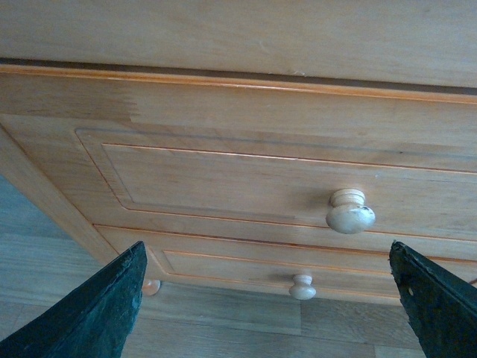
> Give me the side offset to the drawer located at (223,176), measured from the fingertips.
left by 1.6 centimetres
> How far ahead of the fingertips is the drawer located at (223,176), measured along the gripper's pointing direction?
around 6.7 centimetres
